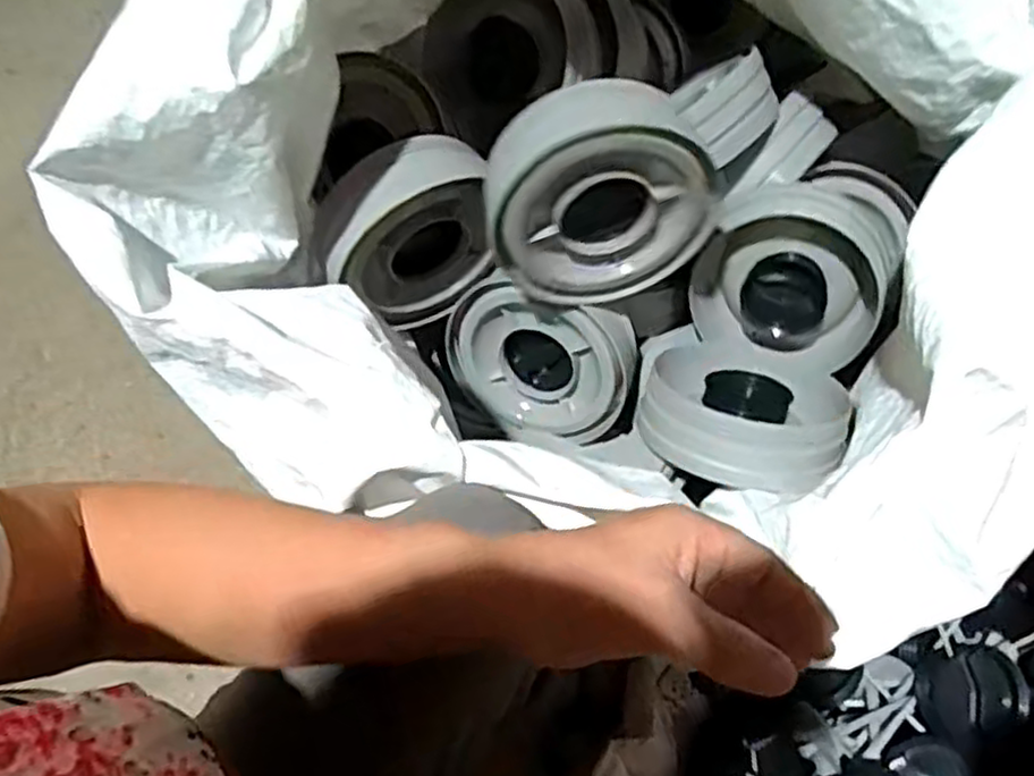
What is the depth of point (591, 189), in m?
0.538
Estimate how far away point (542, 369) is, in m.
0.673
